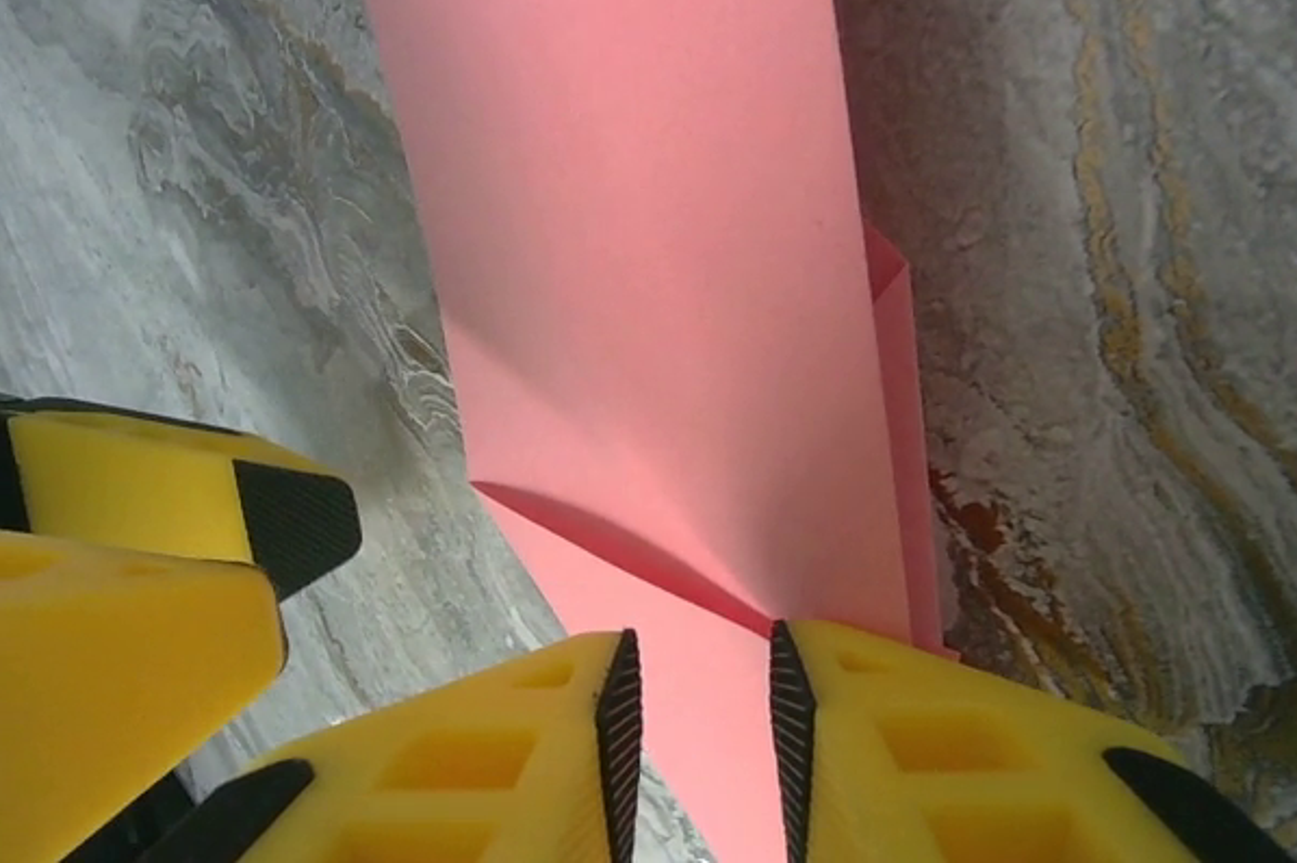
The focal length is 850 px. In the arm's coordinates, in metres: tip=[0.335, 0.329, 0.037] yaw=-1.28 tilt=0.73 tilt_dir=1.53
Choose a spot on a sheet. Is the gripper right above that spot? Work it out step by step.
Sheet: pixel (649, 213)
Spot straight below the gripper: (789, 602)
Error right in the image ≈ -0.019 m
Error up in the image ≈ 0.047 m
Image right, in the arm's axes = (cos(yaw), sin(yaw)) = (cos(-1.28), sin(-1.28)) = (0.287, -0.958)
Image up, in the arm's axes = (-sin(yaw), cos(yaw)) = (0.958, 0.287)
Move = error right × image right + error up × image up = -0.019 × (0.287, -0.958) + 0.047 × (0.958, 0.287) = (0.040, 0.032) m
Target = tip + move = (0.335, 0.329) + (0.040, 0.032) = (0.375, 0.361) m
Distance to move = √(0.040² + 0.032²) = 0.051 m
Lined up (within 0.02 m)? 0.051 ≥ 0.02, so no
